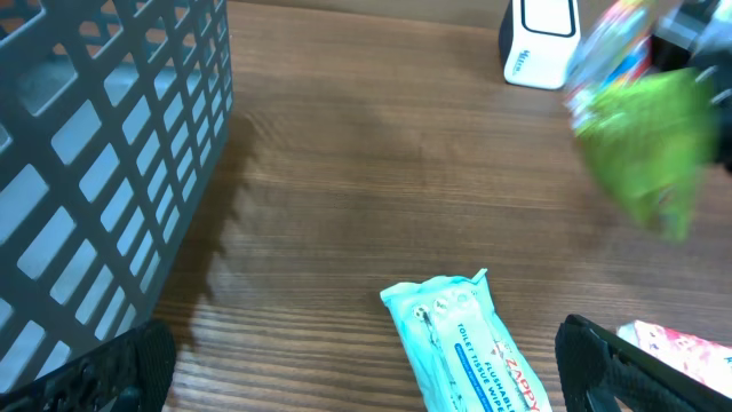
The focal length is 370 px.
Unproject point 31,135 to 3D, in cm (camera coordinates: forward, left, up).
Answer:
(12.0, 11.0, 2.3)

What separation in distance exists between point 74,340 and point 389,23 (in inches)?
22.18

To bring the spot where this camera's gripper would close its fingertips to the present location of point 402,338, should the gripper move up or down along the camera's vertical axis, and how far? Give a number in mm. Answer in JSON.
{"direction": "down", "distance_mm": 58}

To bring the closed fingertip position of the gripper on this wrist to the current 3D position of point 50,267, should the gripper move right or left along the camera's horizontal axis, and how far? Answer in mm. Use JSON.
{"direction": "left", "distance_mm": 116}

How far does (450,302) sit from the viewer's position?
26.2 cm

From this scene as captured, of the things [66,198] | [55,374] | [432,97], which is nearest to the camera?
[55,374]

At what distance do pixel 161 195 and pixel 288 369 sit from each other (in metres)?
0.140

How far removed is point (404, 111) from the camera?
0.441 meters

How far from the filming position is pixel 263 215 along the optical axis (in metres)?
0.327

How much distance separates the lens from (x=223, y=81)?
31.3 centimetres

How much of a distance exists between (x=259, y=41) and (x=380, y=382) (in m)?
0.456

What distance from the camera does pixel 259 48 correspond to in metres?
0.495

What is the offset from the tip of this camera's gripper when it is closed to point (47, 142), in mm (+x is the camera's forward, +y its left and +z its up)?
(31, 109, 56)

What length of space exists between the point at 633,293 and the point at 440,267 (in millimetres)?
168

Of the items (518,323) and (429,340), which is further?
(518,323)

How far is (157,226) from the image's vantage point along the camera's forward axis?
225 mm

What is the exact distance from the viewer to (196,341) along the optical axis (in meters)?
0.256

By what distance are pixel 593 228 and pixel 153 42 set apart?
385mm

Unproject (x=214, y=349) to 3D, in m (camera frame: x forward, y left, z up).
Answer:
(0.254, 0.106, -0.098)

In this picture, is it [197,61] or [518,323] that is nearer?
[197,61]

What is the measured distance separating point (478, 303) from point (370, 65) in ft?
1.170

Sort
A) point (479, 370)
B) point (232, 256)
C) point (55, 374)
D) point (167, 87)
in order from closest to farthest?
1. point (55, 374)
2. point (167, 87)
3. point (479, 370)
4. point (232, 256)

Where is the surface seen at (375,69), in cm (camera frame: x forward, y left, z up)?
(49.2, -1.0, 18.2)

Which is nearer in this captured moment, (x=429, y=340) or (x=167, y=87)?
(x=167, y=87)

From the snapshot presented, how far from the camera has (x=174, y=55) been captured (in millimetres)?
209

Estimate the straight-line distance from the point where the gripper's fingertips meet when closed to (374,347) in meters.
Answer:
0.184

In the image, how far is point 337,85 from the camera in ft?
1.512
